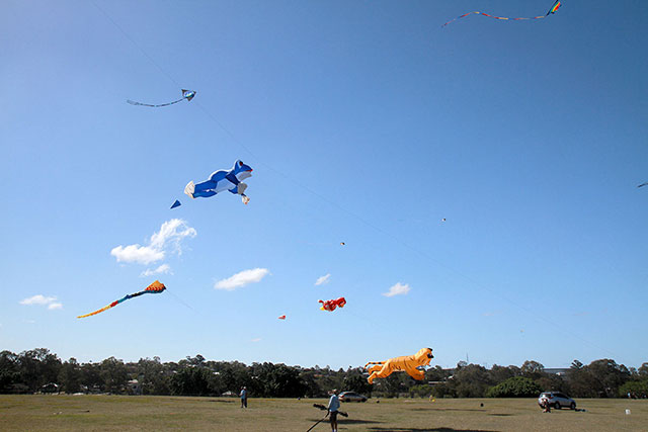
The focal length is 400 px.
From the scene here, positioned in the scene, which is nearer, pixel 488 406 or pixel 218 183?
pixel 218 183

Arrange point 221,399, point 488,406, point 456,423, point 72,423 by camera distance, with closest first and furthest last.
point 72,423 < point 456,423 < point 488,406 < point 221,399

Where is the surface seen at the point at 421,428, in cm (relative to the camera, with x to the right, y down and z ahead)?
(426, 928, 1756)

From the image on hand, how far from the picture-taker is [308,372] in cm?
7738

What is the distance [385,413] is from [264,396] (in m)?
39.9

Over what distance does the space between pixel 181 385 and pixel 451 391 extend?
1723 inches

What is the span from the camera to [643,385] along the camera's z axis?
60688mm

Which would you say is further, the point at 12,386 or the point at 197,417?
the point at 12,386

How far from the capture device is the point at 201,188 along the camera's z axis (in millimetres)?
17938

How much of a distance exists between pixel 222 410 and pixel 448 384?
188ft

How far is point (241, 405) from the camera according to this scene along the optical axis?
31312 mm

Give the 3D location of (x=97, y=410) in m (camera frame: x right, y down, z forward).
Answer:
(-13.72, 11.78, 24.39)

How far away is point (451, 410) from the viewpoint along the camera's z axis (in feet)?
99.1

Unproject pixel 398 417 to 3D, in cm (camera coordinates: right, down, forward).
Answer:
(425, 1149, 2295)

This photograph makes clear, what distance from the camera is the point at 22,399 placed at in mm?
35594

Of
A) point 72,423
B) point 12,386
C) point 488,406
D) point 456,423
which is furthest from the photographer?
point 12,386

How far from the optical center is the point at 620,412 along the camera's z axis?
2895cm

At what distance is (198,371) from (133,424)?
51963mm

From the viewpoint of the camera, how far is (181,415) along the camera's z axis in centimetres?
2195

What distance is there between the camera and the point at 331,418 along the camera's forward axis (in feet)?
46.1

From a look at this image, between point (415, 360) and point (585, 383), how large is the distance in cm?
6982

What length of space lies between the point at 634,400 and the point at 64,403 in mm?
64644

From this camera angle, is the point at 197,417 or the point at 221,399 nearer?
the point at 197,417
